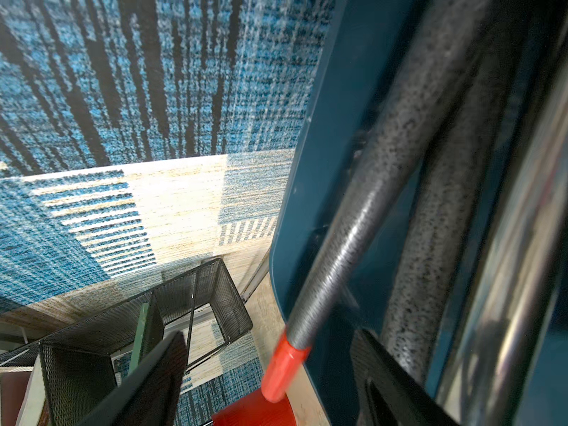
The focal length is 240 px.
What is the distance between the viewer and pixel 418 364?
105 millimetres

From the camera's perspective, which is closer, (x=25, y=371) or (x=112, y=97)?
(x=112, y=97)

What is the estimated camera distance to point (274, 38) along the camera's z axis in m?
0.145

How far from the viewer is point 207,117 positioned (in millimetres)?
172

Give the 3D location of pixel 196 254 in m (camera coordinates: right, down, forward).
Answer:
(-0.139, 0.060, 0.370)

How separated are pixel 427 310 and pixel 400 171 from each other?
54 mm

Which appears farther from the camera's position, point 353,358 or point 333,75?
point 333,75

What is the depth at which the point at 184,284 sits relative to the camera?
16.19 inches

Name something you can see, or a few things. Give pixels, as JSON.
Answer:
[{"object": "storage box", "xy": [322, 155]}]

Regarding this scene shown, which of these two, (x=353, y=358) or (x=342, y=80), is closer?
(x=353, y=358)

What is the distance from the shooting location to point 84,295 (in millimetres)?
326

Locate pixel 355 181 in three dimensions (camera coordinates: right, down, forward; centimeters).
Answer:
(3.3, -1.4, 11.4)

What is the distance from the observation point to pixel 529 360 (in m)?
0.086

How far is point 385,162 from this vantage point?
4.08 inches

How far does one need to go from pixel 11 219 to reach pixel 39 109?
10.9cm

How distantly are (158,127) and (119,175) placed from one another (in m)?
0.055

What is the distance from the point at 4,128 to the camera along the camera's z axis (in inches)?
4.78

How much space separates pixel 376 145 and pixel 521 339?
0.079 m
